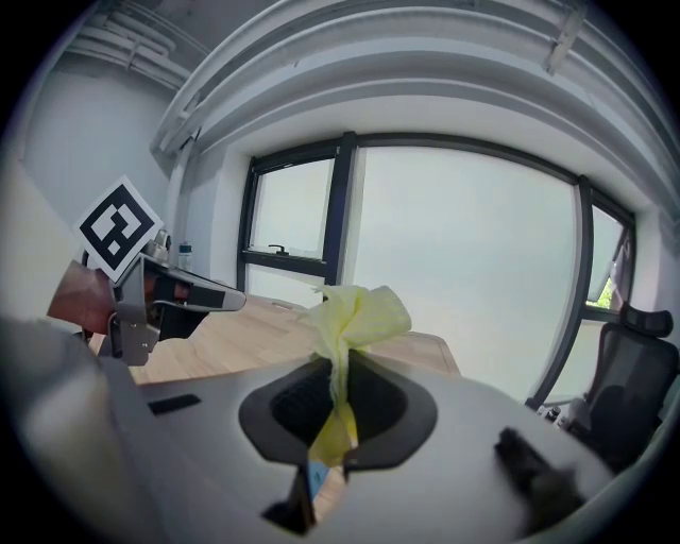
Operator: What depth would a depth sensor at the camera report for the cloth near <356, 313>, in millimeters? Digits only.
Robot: 109
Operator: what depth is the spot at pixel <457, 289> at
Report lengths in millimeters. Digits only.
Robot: 796
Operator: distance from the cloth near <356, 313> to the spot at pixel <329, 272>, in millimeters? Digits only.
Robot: 851
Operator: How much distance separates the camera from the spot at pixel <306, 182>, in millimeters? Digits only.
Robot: 1070
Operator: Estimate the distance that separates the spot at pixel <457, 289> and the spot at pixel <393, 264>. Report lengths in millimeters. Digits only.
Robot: 400
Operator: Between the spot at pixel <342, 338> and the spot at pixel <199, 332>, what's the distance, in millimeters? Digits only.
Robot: 530
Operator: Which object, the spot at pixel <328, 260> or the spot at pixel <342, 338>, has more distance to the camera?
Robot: spot at pixel <328, 260>
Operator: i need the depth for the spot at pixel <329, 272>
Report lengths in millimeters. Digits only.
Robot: 955
